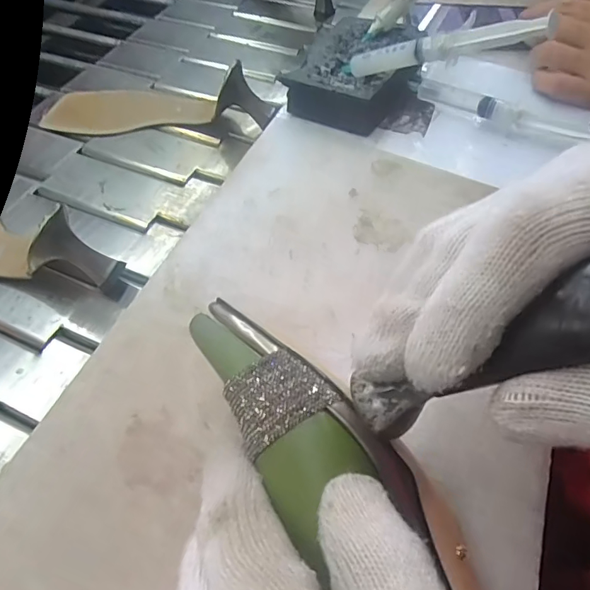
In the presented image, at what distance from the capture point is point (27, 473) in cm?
23.6

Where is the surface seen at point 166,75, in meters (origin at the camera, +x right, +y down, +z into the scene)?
(-0.152, -0.258, 0.561)

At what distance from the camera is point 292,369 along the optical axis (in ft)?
0.605

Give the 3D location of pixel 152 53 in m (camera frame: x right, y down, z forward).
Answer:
(-0.176, -0.299, 0.592)

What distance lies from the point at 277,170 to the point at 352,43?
0.151 meters

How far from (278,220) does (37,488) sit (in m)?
0.214

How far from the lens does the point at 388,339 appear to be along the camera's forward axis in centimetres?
16.0

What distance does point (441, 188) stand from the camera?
35.3 cm

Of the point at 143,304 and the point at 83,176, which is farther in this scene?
the point at 83,176

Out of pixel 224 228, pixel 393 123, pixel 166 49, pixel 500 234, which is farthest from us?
pixel 166 49

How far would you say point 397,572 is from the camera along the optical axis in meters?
0.127

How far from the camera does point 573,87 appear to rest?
1.325ft

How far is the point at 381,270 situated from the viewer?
31.0 centimetres

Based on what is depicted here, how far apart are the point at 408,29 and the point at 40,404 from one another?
1.408 feet

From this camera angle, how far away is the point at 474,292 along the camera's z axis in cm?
13.2

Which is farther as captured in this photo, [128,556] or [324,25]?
[324,25]

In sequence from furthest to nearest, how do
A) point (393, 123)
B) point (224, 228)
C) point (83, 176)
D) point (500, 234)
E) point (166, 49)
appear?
1. point (166, 49)
2. point (83, 176)
3. point (393, 123)
4. point (224, 228)
5. point (500, 234)

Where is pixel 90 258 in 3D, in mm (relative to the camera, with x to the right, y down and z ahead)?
(-152, -27, 355)

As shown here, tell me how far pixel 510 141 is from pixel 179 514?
0.365 metres

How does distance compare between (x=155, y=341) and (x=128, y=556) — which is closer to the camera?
(x=128, y=556)

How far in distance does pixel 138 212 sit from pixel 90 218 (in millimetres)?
41

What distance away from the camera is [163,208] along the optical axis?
1.394 feet

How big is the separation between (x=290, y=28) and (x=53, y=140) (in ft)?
1.144
